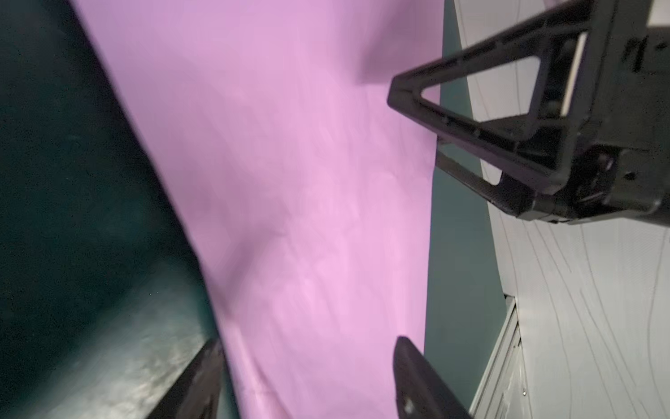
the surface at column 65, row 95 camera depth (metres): 0.090
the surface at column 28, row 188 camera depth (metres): 0.085
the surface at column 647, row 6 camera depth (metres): 0.114
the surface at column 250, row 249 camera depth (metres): 0.127
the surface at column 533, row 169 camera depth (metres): 0.125
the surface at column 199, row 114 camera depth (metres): 0.108
